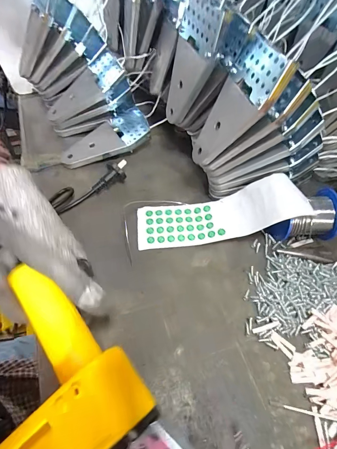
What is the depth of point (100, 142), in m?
0.41
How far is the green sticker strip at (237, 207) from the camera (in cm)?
34.2
